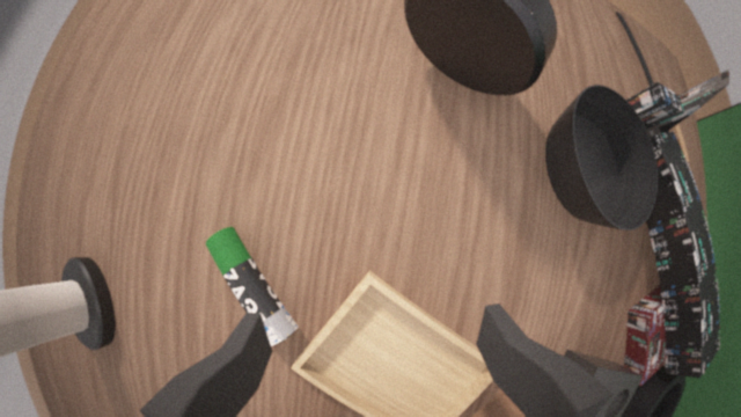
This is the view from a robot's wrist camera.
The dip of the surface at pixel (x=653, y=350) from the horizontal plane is 0 degrees.
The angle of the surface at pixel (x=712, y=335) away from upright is 78 degrees.
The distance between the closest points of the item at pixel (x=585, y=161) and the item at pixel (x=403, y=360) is 10 cm.
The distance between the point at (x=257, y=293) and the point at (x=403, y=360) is 9 cm.
